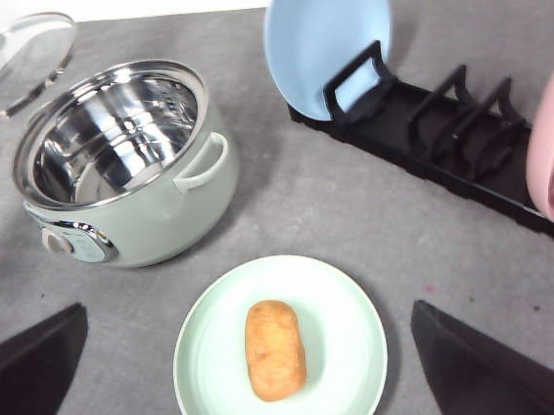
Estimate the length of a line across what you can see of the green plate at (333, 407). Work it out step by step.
Real size ≈ 19.9 cm
Edge pixels: (175, 350), (386, 350)
Apparent size = 386 - 175 = 211 px
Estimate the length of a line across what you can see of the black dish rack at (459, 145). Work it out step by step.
Real size ≈ 12.8 cm
Edge pixels: (418, 176), (465, 74)
Apparent size = √((465 - 418)² + (176 - 74)²) = 112 px
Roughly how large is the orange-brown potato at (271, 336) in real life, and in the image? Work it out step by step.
Real size ≈ 8.7 cm
Edge pixels: (266, 300), (282, 399)
Apparent size = √((282 - 266)² + (399 - 300)²) = 100 px
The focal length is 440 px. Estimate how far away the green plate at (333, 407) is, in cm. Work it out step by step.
Distance = focal length · real size / apparent size = 440 · 19.9 / 211 = 41.5 cm
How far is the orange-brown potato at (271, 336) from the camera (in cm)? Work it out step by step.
Distance = focal length · real size / apparent size = 440 · 8.7 / 100 = 38.3 cm
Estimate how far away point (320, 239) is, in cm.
50.1
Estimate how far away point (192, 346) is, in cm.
44.5
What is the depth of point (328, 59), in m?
0.579
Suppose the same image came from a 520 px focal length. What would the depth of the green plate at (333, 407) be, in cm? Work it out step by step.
Distance = focal length · real size / apparent size = 520 · 19.9 / 211 = 49.0 cm
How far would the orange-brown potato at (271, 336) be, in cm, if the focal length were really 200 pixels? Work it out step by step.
Distance = focal length · real size / apparent size = 200 · 8.7 / 100 = 17.4 cm
